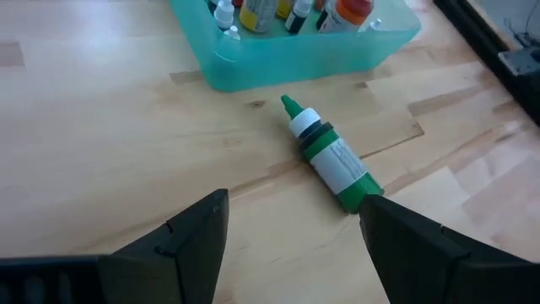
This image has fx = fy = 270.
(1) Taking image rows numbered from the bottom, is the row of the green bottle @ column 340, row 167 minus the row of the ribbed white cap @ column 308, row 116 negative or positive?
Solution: negative
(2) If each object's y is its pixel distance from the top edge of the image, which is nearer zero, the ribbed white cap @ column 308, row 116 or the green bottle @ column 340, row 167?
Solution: the ribbed white cap
